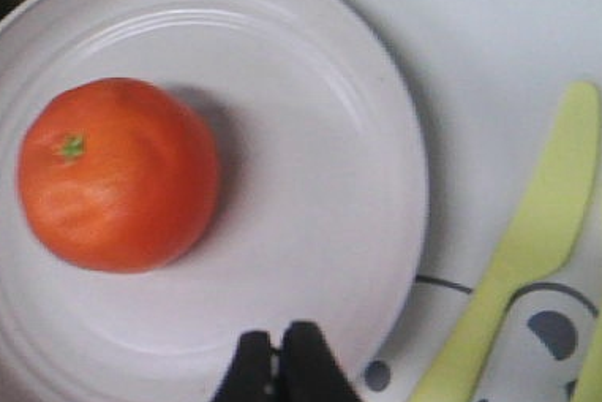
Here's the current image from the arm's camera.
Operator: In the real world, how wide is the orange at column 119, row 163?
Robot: Approximately 6.8 cm.
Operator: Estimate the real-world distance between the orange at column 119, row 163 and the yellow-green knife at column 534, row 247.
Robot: Approximately 14.5 cm.
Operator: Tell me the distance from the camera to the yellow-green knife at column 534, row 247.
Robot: Approximately 27.2 cm.
